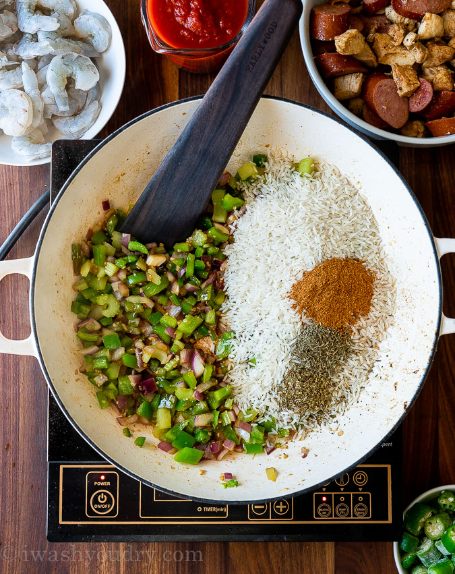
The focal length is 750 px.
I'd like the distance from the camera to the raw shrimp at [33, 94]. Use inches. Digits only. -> 24.1
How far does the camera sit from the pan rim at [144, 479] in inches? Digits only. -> 22.0
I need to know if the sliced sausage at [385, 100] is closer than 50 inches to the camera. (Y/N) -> Y
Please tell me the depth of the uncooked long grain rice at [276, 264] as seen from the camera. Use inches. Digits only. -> 23.9
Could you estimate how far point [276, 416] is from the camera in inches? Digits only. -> 23.8
